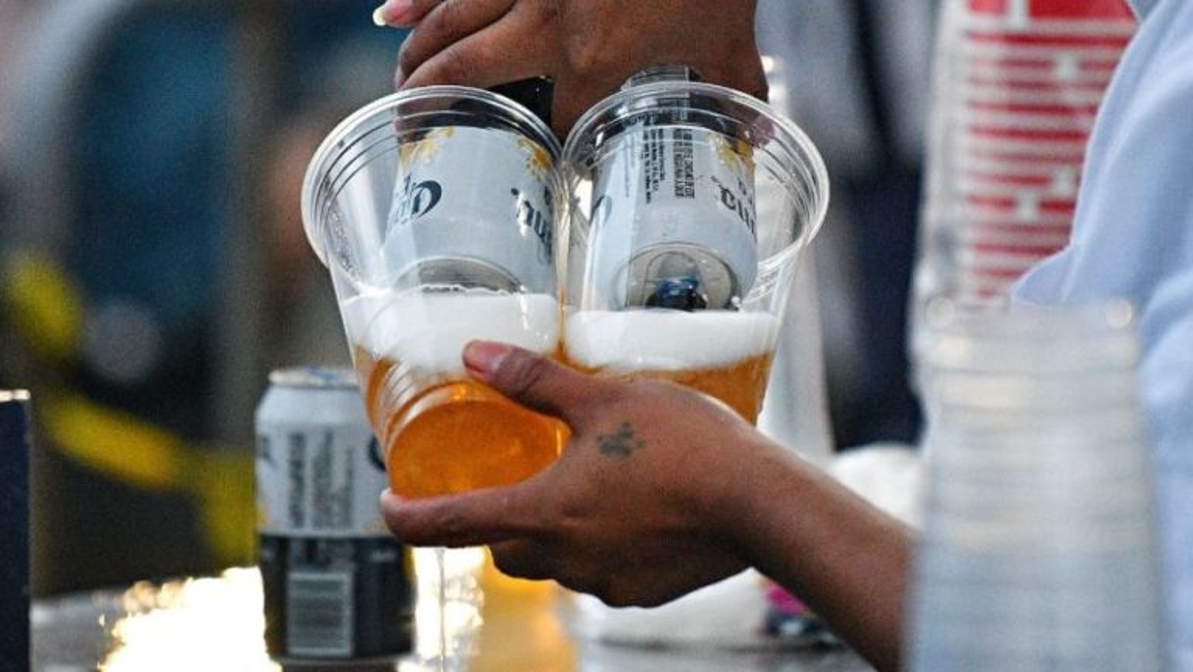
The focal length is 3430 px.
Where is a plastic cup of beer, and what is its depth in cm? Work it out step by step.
Location: (440, 277)
Edges: (424, 90), (462, 491)
Apparent size = sqrt((462 - 424)**2 + (491 - 90)**2) = 403 px
True size ~ 14.5 cm
Depth = focal length * true size / apparent size = 3430 * 14.5 / 403 = 123.4 cm
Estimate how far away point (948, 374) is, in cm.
88.7
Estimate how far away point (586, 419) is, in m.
1.191
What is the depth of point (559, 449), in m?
1.241
